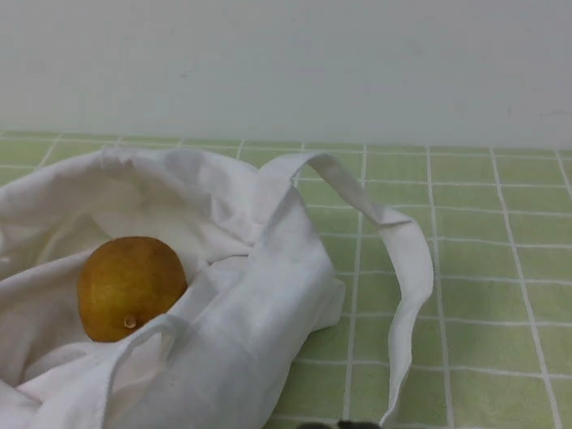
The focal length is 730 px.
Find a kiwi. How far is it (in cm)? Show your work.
Pixel: (129, 286)
Edges: (79, 312), (175, 252)
Span in the image = sqrt((175 - 79)^2 + (312 - 252)^2) = 113 px
Physical span ≈ 5.3 cm
Distance = focal length * physical span / span in the image = 730 * 5.3 / 113 = 34.2 cm
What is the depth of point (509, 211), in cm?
52.1
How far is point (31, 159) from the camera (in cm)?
57.9
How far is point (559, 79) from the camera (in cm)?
57.1
